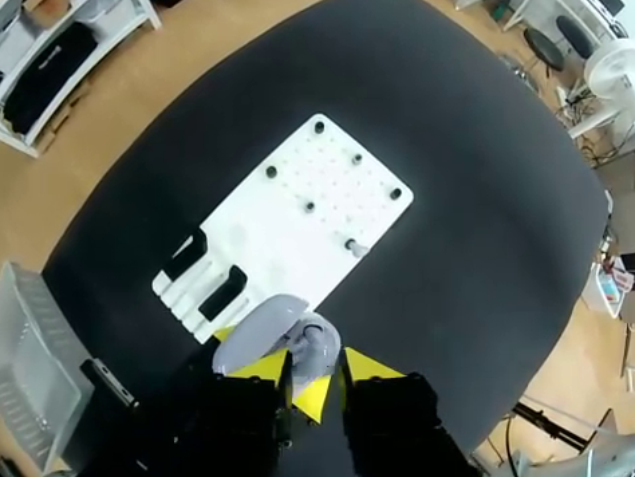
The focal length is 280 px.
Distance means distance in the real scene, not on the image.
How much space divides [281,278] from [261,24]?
1513 mm

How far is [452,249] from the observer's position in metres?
0.321

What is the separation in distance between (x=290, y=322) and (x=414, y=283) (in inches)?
9.76

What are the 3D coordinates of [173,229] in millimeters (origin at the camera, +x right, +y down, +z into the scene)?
(-174, -12, 313)

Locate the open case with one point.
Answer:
[283,334]

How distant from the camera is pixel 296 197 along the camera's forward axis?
1.040ft

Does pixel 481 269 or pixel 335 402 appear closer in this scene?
pixel 335 402

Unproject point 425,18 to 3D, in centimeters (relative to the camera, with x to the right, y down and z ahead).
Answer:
(19.2, -41.0, 37.7)

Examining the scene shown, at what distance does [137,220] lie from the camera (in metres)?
0.313

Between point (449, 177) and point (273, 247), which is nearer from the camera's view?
point (273, 247)

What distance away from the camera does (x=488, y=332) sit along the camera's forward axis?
0.310 metres

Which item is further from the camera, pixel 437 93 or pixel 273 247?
pixel 437 93

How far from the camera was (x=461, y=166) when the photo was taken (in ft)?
1.103

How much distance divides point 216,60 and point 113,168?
3.801 feet

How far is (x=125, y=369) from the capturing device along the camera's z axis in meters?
0.286

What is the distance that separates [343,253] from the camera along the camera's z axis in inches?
12.25

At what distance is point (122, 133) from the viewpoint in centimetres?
109.3

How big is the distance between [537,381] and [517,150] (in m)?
1.281
